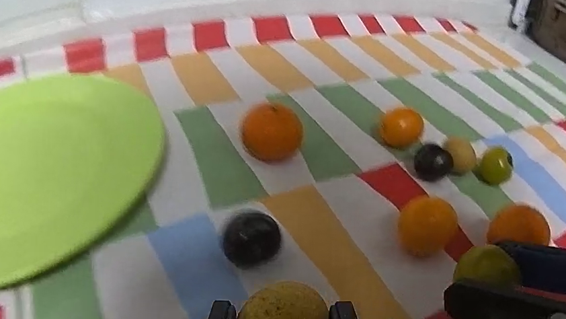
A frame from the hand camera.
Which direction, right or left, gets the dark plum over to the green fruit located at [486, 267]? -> right
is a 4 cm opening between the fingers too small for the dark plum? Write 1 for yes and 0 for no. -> 0
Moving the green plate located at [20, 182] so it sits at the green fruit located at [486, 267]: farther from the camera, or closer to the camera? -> closer
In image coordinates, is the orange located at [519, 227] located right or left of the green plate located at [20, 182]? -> right
